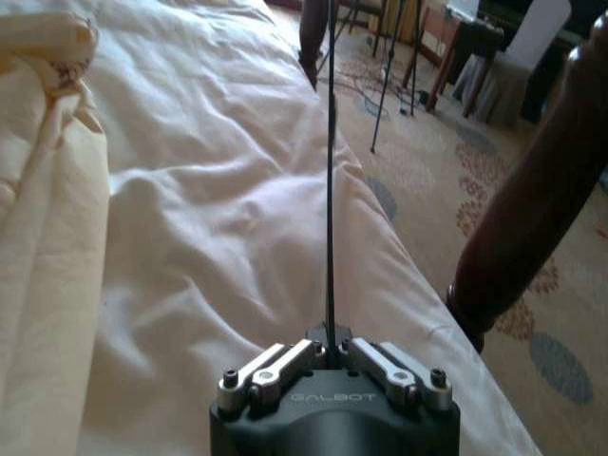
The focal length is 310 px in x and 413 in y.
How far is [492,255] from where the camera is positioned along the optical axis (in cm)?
49.6

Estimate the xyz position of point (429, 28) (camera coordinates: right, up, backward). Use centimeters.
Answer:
(117.9, 149.1, -296.2)

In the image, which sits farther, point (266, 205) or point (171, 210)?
point (266, 205)

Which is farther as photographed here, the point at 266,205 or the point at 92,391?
the point at 266,205

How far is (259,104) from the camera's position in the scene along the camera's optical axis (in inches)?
20.13

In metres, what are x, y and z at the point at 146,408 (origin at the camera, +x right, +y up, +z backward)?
(-0.106, -0.086, -0.202)

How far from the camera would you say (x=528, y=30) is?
3076mm

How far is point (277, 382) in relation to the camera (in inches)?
4.88

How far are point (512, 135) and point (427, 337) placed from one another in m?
3.40

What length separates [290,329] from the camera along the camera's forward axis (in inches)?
10.44

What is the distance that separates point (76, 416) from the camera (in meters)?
0.17

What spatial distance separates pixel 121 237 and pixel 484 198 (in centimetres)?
223.5

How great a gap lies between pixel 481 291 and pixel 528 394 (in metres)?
0.88

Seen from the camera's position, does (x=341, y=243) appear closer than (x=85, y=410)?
No

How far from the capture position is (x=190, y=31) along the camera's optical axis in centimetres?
63.8

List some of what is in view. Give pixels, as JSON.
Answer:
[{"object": "wire hanger", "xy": [330, 171]}]

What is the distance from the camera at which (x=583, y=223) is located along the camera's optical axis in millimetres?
2118

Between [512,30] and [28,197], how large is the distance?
13.972ft
